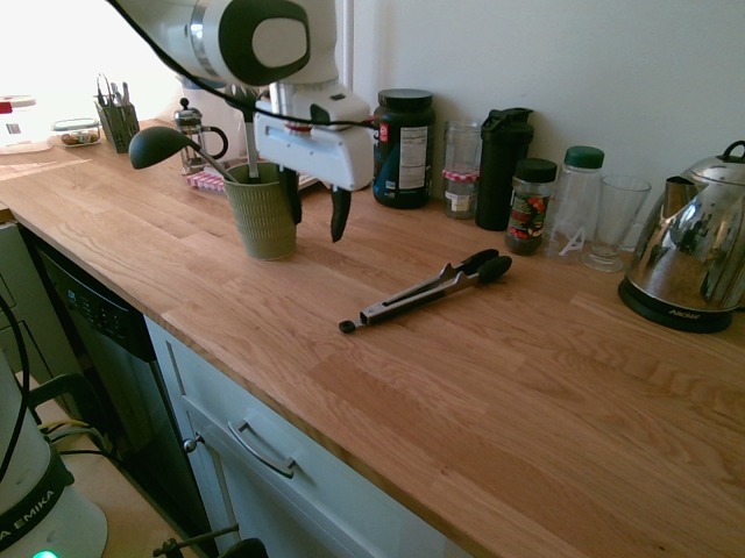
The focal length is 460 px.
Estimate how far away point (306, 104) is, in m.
0.553
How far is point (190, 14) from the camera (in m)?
0.471
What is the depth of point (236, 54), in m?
0.456
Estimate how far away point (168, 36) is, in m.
0.498
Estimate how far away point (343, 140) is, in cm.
55.3
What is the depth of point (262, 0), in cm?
45.1
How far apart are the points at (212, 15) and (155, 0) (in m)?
0.087
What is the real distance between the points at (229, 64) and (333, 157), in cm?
16.6
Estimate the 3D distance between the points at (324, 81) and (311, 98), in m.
0.028
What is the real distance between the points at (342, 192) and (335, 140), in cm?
7.9
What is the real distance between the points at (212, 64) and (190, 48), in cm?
3.1
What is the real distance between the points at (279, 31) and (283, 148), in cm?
19.0
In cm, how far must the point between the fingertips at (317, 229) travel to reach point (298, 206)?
4.8
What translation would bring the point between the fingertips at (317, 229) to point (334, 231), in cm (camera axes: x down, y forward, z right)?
0.8, -4.3, 3.0
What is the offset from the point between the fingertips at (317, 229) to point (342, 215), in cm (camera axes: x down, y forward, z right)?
-1.4, -5.0, 4.2
